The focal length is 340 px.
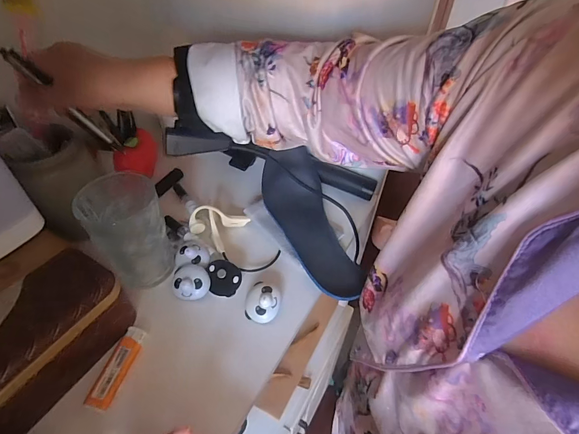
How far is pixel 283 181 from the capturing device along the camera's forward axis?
0.502m

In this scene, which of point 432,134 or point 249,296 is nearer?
point 432,134

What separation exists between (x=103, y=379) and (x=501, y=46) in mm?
427

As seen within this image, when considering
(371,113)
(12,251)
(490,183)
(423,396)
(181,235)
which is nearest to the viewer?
(490,183)

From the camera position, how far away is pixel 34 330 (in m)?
0.293

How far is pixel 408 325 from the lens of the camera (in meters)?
0.281

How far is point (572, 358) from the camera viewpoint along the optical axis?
0.177 meters

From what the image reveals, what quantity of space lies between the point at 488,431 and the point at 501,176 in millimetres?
161

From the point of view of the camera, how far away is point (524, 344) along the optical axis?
201mm

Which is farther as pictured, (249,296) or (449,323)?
(249,296)

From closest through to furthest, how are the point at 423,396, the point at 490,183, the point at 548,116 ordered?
1. the point at 548,116
2. the point at 490,183
3. the point at 423,396

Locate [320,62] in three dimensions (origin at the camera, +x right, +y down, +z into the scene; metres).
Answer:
(0.029, -0.145, 0.318)

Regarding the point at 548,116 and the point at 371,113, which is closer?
the point at 548,116

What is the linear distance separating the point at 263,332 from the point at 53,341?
19.7cm

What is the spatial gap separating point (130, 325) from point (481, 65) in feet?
1.324

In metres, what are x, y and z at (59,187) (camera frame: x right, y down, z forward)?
(-0.273, -0.035, 0.403)

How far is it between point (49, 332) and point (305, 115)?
0.990 feet

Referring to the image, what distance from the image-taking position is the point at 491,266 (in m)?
0.222

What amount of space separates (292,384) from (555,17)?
683 millimetres

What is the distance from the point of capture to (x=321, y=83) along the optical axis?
32.5cm

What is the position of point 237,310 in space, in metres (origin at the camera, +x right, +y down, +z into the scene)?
(-0.061, 0.109, 0.398)

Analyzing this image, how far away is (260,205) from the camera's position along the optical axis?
18.87 inches

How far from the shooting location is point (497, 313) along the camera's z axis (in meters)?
0.201
